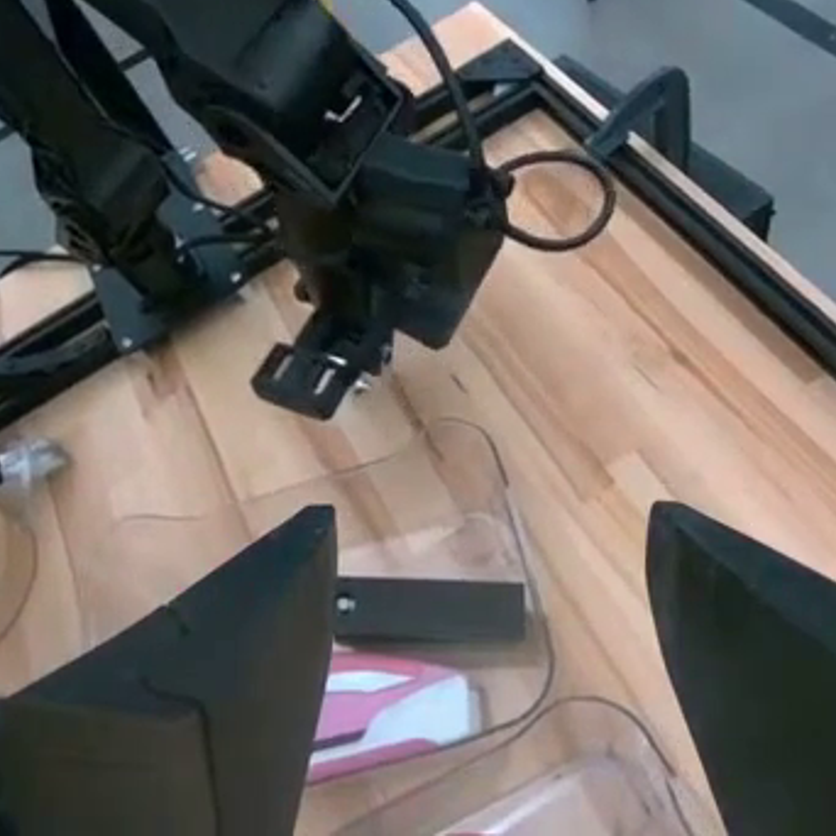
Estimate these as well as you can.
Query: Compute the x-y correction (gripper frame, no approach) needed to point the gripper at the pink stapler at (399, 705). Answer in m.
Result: Left: 0.024 metres; down: 0.262 metres.
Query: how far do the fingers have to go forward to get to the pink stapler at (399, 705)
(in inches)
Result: ~10.3 inches.
